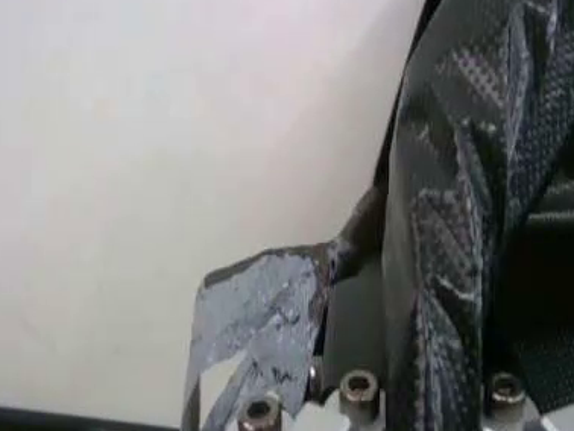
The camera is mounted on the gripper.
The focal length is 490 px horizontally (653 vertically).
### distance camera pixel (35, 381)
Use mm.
480 mm

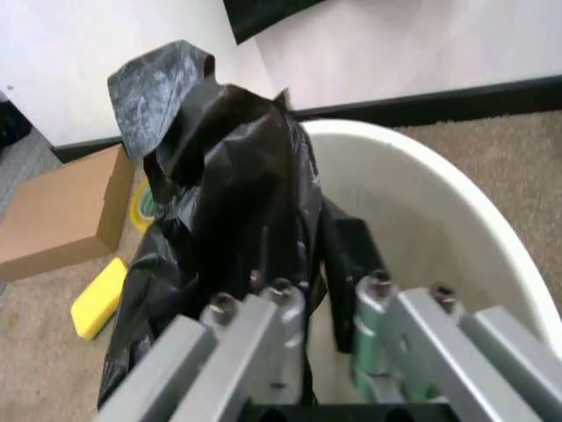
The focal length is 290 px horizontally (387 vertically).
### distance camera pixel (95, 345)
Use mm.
517 mm

